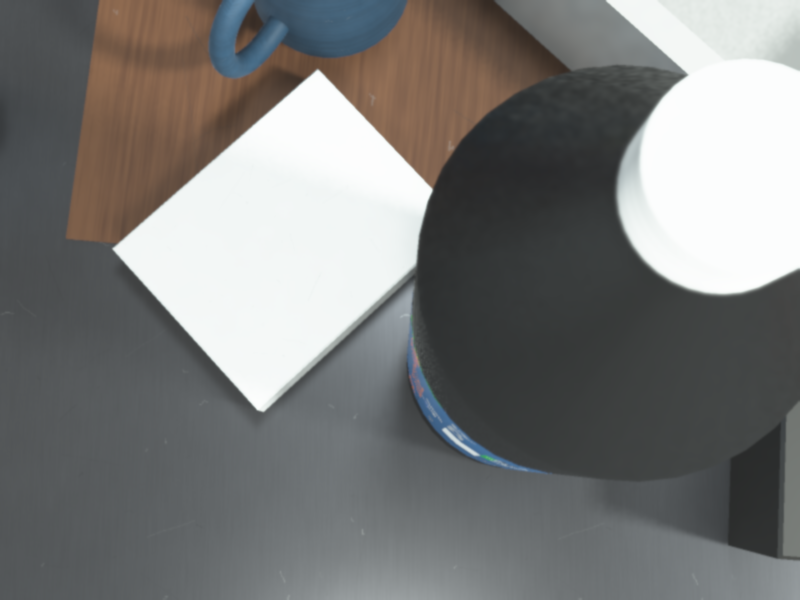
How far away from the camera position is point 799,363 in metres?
0.204

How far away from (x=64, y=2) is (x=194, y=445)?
8.09 inches

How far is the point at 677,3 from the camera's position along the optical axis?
1.550 ft

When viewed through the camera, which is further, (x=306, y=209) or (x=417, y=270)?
(x=306, y=209)

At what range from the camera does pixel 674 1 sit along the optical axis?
18.60 inches

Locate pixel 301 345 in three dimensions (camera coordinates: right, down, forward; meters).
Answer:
(-0.040, 0.018, 0.432)

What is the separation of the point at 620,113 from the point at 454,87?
293 millimetres

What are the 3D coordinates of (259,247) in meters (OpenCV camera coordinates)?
(-0.058, -0.022, 0.438)

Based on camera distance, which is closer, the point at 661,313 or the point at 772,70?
the point at 772,70

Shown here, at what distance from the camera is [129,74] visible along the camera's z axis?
0.470 metres

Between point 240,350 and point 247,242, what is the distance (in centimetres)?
4.5

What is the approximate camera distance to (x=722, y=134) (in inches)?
5.70

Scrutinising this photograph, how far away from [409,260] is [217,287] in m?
0.079

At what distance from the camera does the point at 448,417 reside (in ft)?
0.968

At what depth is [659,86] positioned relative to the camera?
199mm

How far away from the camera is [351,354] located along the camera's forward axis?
1.487ft

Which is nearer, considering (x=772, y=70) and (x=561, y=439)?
(x=772, y=70)
